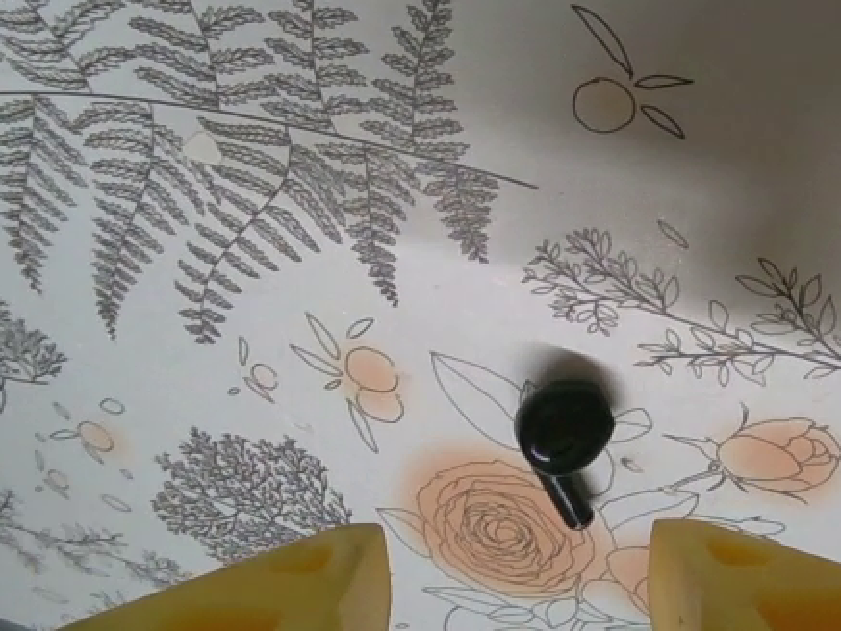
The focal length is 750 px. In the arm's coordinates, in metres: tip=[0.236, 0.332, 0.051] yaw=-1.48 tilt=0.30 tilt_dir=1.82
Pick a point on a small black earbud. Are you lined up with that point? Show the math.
Small black earbud: at (566, 424)
Spot straight below the gripper: (581, 382)
Offset right in the image ~ -0.002 m
Offset up in the image ~ -0.006 m
Image right, in the arm's axes = (cos(yaw), sin(yaw)) = (cos(-1.48), sin(-1.48)) = (0.091, -0.996)
Image up, in the arm's axes = (-sin(yaw), cos(yaw)) = (0.996, 0.091)
Move = offset right * image right + offset up * image up = -0.002 * (0.091, -0.996) + (-0.006) * (0.996, 0.091) = (-0.006, 0.001) m
Goal = tip + move = (0.236, 0.332) + (-0.006, 0.001) = (0.230, 0.333) m
Length of the move = sqrt((-0.006)**2 + 0.001**2) = 0.006 m
Lined up (within 0.02 m)? 0.006 < 0.02, so yes
